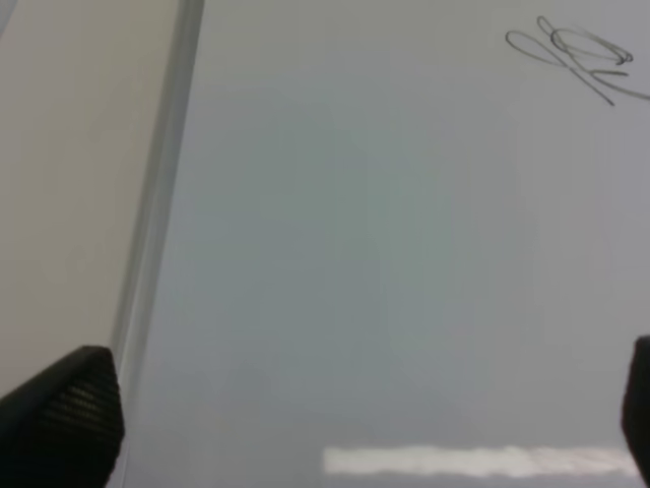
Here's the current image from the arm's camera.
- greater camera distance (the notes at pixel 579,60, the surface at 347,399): the notes at pixel 579,60
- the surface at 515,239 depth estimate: 42.7 centimeters
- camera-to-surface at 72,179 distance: 48.4 centimeters
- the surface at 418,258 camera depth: 42.0 centimeters
